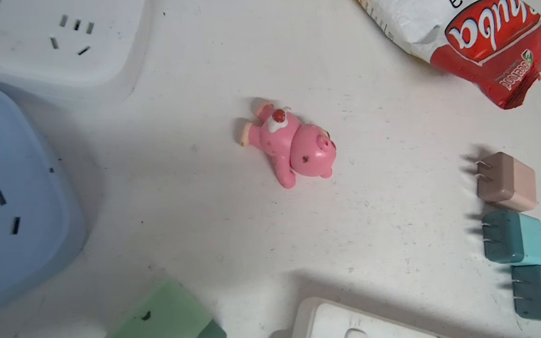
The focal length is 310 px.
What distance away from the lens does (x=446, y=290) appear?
22.9 centimetres

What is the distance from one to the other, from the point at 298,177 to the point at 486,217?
0.176m

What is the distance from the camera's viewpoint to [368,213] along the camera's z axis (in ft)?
0.769

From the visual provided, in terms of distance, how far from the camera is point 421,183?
0.255 meters

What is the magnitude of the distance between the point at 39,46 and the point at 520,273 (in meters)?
0.367

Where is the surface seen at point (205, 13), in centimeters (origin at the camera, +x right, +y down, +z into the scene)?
(-4.7, -11.2, 25.4)

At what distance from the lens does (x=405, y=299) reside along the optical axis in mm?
219

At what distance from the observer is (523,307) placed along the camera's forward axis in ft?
0.760

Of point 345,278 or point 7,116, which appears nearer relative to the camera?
point 7,116

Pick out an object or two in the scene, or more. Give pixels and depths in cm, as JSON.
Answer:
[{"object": "green plug", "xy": [158, 331], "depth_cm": 15.9}, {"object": "white socket block", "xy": [30, 3], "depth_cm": 19.1}]

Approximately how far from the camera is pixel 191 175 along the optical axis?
213 mm

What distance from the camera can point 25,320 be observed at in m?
0.172

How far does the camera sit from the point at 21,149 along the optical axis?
0.168 m

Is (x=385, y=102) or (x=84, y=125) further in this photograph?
(x=385, y=102)

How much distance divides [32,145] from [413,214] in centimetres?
24.9

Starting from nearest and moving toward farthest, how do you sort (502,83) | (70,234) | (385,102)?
(70,234) < (502,83) < (385,102)

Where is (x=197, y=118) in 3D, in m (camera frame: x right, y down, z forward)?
(-0.048, -0.032, 0.226)

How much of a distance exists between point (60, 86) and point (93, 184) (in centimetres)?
5.2
